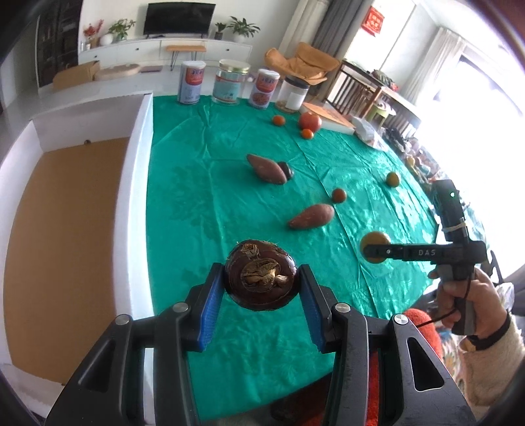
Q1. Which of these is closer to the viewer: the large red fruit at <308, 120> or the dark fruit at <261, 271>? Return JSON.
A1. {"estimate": "dark fruit"}

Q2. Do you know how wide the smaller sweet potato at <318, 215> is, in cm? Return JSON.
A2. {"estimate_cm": 3.5}

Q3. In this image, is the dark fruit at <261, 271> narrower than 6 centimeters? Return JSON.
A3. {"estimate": true}

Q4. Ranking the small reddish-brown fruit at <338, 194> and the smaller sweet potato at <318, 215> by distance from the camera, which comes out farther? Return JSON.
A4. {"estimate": "small reddish-brown fruit"}

